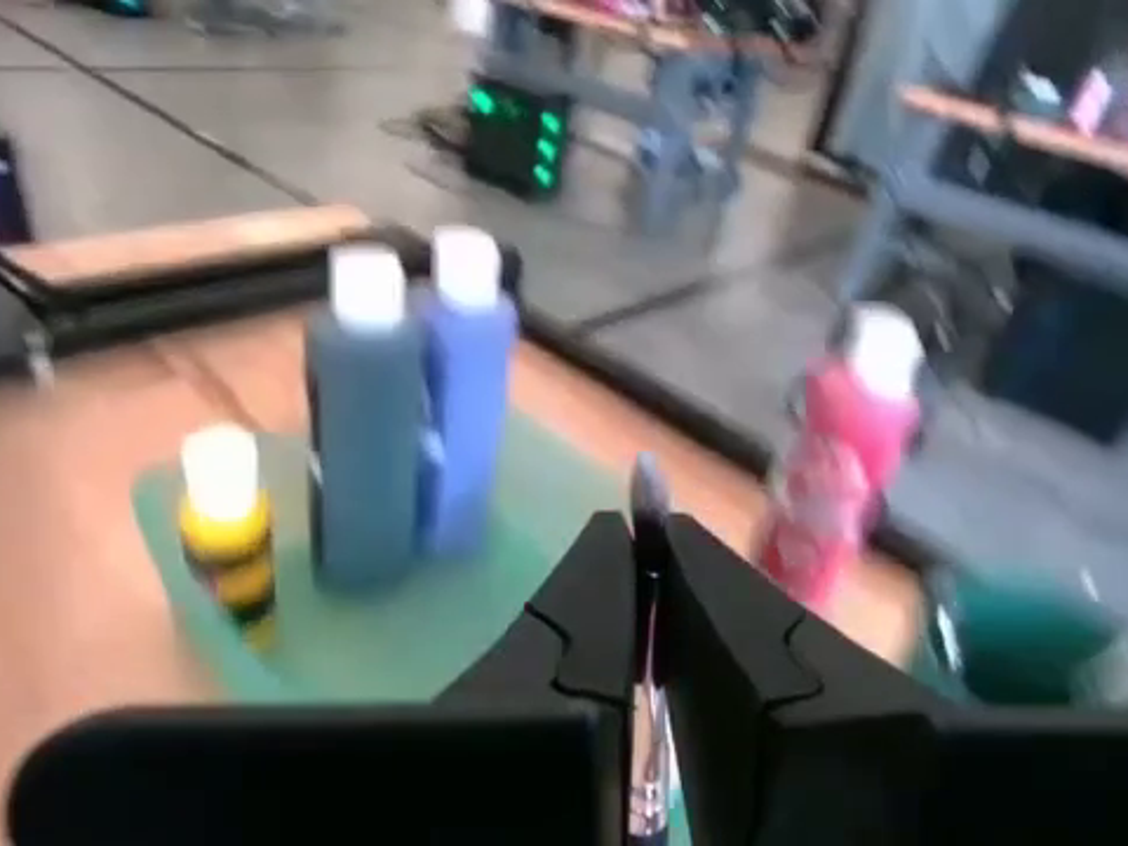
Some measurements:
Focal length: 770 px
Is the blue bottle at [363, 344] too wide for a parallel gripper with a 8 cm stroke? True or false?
false

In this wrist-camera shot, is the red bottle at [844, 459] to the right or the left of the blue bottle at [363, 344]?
right

